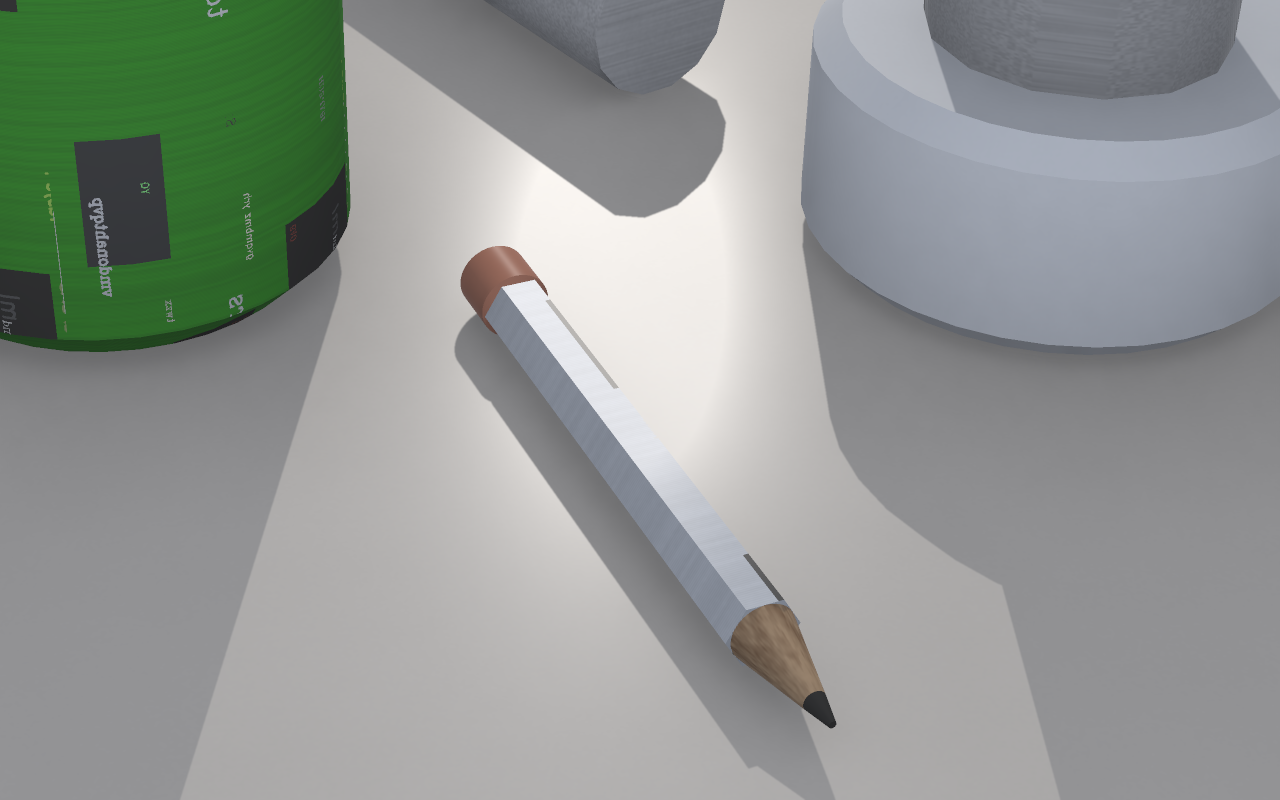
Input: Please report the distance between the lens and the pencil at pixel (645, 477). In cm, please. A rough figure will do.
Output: 32
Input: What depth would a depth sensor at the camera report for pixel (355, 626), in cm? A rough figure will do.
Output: 31
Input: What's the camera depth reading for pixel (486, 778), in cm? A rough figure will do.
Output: 29
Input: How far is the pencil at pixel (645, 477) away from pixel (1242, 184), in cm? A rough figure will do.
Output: 10
